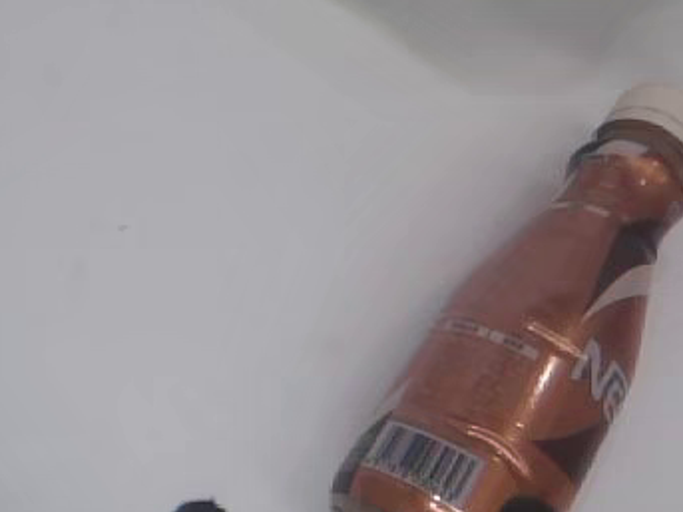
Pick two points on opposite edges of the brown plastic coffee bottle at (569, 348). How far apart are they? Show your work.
True size ≈ 5.1 cm
Edges: (466, 281), (628, 386)
Size in pixels = sqrt((628 - 466)^2 + (386 - 281)^2) = 193 px
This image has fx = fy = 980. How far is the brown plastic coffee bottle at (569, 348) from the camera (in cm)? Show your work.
Depth = focal length * true size / size in pixels = 980 * 5.1 / 193 = 25.9 cm
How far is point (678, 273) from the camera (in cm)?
32.4
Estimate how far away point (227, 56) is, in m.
0.335
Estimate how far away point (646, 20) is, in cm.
35.8
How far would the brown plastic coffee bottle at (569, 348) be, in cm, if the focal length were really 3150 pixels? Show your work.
Depth = focal length * true size / size in pixels = 3150 * 5.1 / 193 = 83.2 cm
